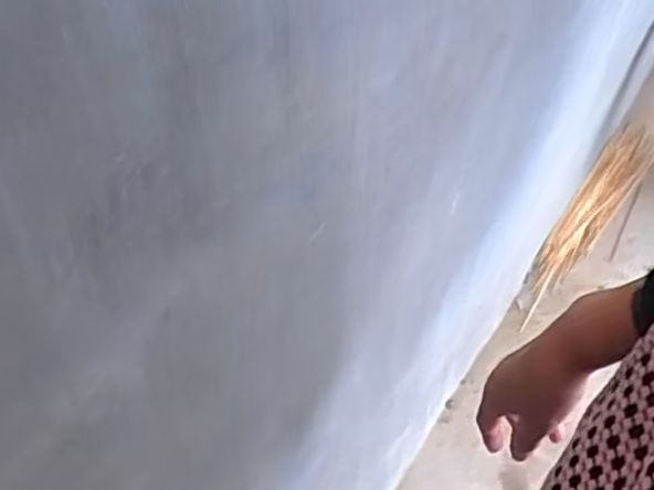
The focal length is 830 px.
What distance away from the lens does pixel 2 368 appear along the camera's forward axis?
1.100ft

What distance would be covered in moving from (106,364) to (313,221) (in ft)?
0.588

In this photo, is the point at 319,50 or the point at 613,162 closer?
the point at 319,50

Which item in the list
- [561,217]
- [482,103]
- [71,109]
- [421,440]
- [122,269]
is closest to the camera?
[71,109]

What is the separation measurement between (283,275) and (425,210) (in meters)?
0.250

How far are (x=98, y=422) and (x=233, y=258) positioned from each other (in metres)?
0.110

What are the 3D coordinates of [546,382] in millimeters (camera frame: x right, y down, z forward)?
(156, 98, 584)

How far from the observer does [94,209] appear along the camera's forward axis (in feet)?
1.121

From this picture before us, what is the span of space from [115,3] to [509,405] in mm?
444

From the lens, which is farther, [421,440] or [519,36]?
[421,440]

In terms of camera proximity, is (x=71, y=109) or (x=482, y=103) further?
(x=482, y=103)

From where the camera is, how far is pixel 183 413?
0.493 m

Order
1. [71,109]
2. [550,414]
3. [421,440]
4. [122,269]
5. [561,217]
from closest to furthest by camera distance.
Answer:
1. [71,109]
2. [122,269]
3. [550,414]
4. [421,440]
5. [561,217]

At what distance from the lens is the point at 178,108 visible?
36.1 centimetres

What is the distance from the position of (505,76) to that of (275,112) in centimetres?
40.0

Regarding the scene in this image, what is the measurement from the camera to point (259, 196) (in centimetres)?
45.3

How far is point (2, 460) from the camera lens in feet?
1.200

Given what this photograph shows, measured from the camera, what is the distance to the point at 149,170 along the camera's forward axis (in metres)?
0.362

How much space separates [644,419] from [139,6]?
0.797 feet

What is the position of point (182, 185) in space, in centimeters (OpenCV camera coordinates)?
(-6.7, -2.8, 39.0)

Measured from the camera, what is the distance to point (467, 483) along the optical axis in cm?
139.9

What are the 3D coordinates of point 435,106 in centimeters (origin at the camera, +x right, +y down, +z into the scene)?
(8.5, -10.8, 64.5)

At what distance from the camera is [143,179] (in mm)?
362
